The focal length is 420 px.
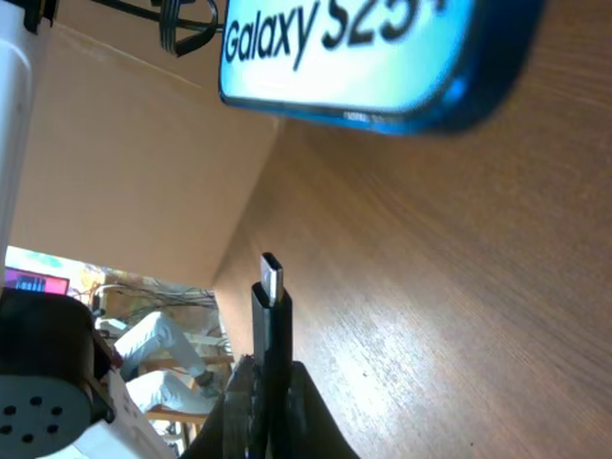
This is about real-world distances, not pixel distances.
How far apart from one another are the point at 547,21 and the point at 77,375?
0.468 m

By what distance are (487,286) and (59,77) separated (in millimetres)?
661

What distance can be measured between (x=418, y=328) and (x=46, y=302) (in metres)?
0.323

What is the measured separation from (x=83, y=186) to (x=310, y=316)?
45.1 cm

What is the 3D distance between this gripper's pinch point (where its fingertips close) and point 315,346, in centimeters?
46.3

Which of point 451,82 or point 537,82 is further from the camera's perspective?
point 537,82

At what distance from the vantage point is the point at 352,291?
50.8 cm

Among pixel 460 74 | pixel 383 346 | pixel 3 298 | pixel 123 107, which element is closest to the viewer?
pixel 460 74

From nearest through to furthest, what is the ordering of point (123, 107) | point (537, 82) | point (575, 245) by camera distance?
point (575, 245) < point (537, 82) < point (123, 107)

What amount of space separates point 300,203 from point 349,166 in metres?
0.120

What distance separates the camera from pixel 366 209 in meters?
0.526

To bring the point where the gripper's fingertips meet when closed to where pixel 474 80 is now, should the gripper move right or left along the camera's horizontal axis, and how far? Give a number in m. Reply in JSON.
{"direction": "right", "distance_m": 0.022}

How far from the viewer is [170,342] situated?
5.526 feet

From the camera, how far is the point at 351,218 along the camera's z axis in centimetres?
54.7

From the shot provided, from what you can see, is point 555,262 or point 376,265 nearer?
point 555,262

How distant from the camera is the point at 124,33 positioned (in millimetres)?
634

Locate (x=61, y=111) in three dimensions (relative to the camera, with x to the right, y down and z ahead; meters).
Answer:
(-0.391, -0.189, 0.633)

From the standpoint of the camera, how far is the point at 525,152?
1.203 ft

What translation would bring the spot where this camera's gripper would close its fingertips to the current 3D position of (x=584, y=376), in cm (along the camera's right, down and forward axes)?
(19.3, 6.5, 19.4)

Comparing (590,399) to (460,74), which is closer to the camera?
(460,74)

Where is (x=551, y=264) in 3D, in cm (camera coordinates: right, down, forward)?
(18.6, 2.7, 32.5)

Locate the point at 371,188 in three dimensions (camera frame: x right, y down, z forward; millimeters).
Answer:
(81, -52, 527)

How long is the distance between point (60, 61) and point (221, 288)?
1.624 ft

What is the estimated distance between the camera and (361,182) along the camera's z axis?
547mm

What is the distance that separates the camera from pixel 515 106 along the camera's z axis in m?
0.386

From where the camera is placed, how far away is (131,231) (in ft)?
2.471

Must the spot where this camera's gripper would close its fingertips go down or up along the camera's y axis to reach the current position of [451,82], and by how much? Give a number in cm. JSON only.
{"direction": "up", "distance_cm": 4.8}
